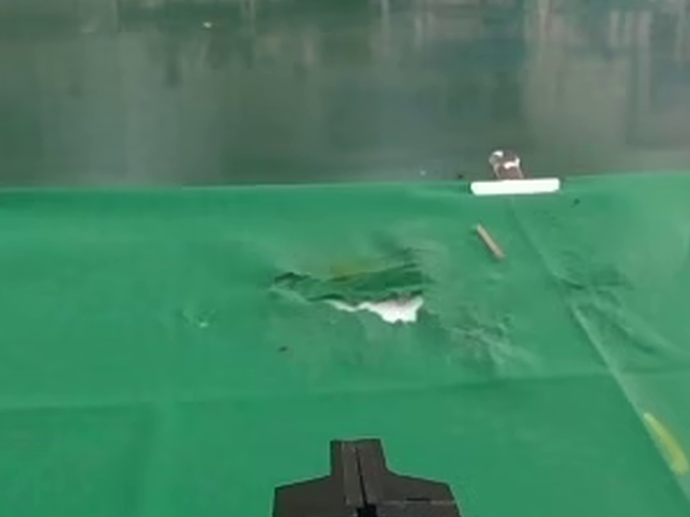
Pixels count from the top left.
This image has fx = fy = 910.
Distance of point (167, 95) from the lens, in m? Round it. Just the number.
2.80

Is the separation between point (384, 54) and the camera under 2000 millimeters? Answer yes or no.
no

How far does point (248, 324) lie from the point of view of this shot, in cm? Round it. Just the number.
60

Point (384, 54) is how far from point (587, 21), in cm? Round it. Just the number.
88

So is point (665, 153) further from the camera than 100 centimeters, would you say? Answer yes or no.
yes

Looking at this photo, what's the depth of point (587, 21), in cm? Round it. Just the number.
342

